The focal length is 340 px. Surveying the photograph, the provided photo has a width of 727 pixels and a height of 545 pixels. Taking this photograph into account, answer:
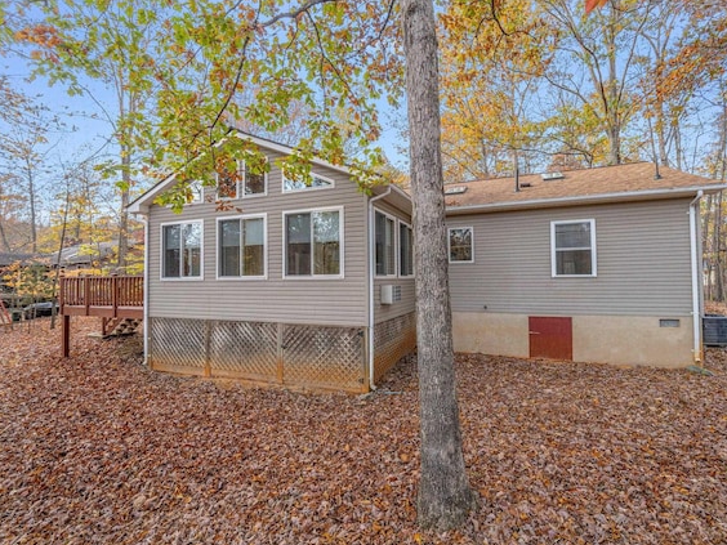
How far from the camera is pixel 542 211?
25.2ft

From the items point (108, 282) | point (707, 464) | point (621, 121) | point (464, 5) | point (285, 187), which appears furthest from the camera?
point (621, 121)

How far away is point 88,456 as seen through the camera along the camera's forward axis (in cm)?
487

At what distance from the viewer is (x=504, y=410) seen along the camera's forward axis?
5.06 meters

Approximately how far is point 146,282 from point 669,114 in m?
11.7

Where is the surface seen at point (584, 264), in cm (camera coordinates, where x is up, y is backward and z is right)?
(17, -732, 496)

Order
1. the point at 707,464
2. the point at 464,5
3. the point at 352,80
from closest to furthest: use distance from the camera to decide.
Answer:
the point at 707,464 < the point at 464,5 < the point at 352,80

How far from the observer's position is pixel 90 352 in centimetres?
938

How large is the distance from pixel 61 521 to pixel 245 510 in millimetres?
1983

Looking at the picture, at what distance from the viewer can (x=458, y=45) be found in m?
6.52

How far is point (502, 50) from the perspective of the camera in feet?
22.2

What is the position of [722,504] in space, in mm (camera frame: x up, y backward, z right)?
(-2054, -2836, 3184)

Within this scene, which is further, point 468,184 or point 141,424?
point 468,184

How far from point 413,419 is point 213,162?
4932 millimetres

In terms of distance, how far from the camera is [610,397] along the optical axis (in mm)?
5258

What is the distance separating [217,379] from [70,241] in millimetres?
14932

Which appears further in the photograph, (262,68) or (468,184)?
(468,184)

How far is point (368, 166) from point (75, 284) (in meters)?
8.76

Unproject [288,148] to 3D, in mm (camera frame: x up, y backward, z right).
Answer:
(2485, -6897, -1490)

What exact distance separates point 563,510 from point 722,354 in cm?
699

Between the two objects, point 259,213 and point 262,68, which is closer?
point 262,68

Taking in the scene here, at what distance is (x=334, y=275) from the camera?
675cm

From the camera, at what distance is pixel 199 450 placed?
485 centimetres
